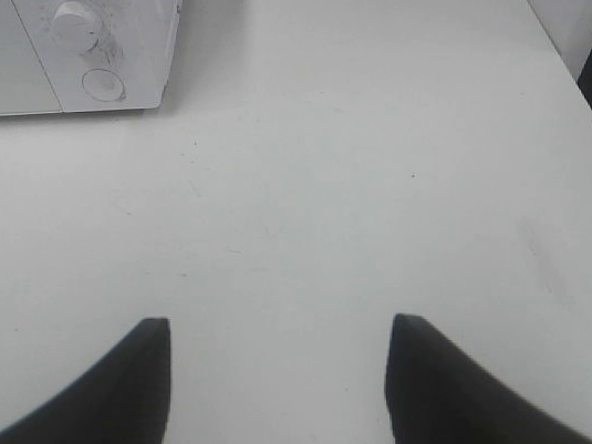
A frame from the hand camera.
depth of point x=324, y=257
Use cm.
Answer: approximately 42.8 cm
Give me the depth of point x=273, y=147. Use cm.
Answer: approximately 50.6 cm
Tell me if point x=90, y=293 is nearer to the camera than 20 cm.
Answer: no
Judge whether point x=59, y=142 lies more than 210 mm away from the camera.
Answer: yes
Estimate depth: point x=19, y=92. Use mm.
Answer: approximately 498 mm
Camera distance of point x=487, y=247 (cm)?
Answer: approximately 43.2 cm
